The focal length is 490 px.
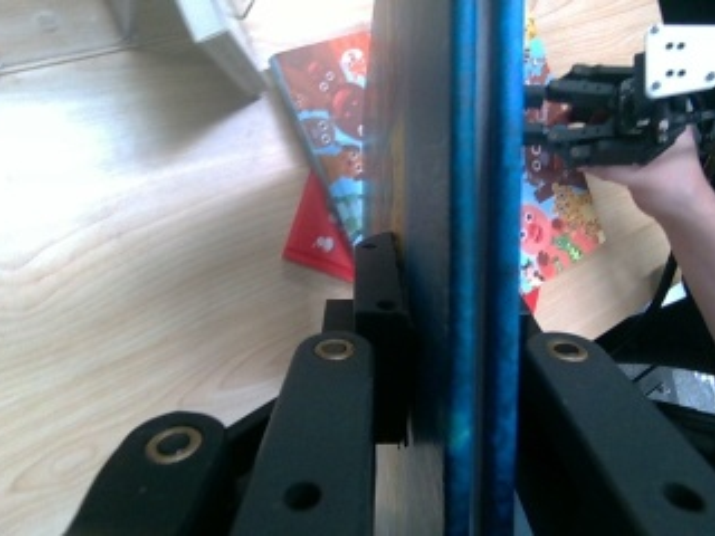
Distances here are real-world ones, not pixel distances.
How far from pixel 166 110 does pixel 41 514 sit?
0.854 ft

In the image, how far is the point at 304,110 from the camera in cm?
34.6

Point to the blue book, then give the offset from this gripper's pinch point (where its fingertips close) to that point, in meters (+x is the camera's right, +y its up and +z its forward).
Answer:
(468, 168), offset (0.001, 0.019, -0.050)

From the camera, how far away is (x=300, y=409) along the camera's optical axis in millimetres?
62

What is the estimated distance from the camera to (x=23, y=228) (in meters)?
0.288

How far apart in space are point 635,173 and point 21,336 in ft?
1.497

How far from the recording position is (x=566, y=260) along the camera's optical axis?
0.462 m

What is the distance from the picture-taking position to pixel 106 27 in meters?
0.310

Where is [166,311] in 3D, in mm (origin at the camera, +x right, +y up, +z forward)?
(-125, -29, 321)

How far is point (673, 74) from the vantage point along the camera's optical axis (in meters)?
0.308

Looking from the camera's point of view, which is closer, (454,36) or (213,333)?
(454,36)

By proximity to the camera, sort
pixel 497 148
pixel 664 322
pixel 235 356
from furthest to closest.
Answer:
pixel 664 322
pixel 235 356
pixel 497 148

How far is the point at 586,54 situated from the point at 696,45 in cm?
22.6

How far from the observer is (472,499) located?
2.57 inches

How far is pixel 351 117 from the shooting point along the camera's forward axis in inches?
14.27

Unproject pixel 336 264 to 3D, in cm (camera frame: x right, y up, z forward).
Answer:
(-1.6, 0.2, 36.4)

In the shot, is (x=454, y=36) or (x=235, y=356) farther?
(x=235, y=356)

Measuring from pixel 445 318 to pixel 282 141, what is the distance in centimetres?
31.9
